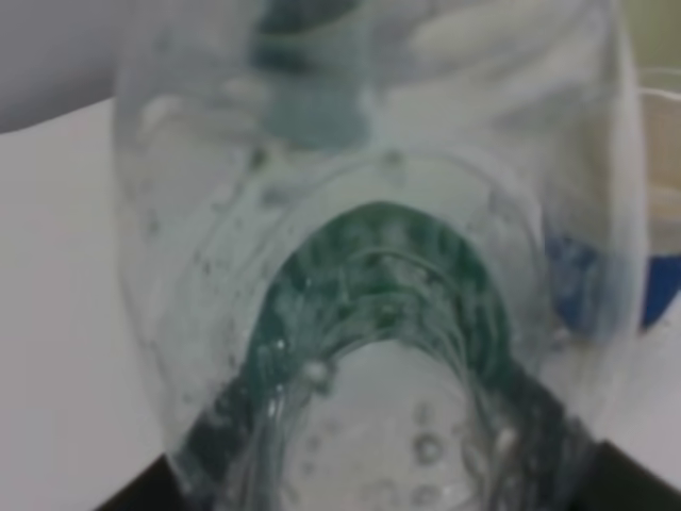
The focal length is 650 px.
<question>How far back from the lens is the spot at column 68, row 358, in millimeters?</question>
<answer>326 millimeters</answer>
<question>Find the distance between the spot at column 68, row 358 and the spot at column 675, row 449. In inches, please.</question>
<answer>10.9 inches</answer>
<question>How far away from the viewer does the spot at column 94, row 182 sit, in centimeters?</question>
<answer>43.7 centimeters</answer>
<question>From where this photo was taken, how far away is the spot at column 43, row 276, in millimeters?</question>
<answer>374 millimeters</answer>
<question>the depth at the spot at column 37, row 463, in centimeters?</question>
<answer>28.3 centimeters</answer>
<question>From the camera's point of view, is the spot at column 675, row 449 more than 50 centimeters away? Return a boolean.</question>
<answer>false</answer>
